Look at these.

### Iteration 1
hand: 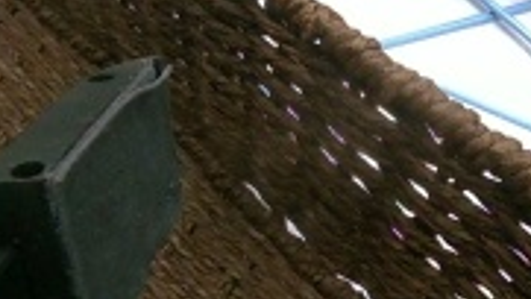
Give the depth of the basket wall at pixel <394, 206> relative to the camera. 0.168 meters.
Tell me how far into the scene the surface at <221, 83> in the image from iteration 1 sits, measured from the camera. 0.199 meters.
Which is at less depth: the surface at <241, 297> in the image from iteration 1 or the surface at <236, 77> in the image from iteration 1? The surface at <236, 77> in the image from iteration 1.

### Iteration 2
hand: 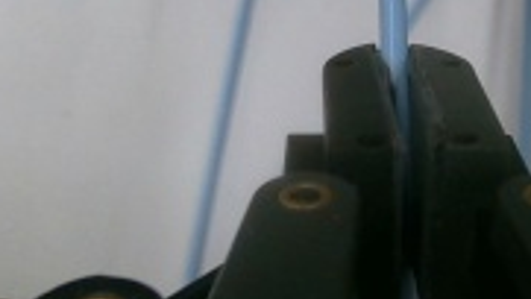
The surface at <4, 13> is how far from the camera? 0.332 meters.
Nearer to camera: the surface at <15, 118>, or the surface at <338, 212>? The surface at <338, 212>.
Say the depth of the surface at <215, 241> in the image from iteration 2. 0.288 meters.
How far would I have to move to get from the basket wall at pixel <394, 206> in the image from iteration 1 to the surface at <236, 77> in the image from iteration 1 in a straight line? 0.061 meters.
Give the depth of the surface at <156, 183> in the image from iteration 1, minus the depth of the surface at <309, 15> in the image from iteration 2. -0.194 meters.
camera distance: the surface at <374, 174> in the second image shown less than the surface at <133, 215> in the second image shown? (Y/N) Y.
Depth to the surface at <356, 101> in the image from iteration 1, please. 0.151 meters.
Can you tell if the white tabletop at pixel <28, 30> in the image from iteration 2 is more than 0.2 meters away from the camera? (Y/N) Y.
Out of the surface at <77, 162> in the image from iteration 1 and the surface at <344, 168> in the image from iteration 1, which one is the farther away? The surface at <344, 168> in the image from iteration 1.
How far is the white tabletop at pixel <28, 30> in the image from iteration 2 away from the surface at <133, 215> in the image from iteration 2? 0.107 meters.
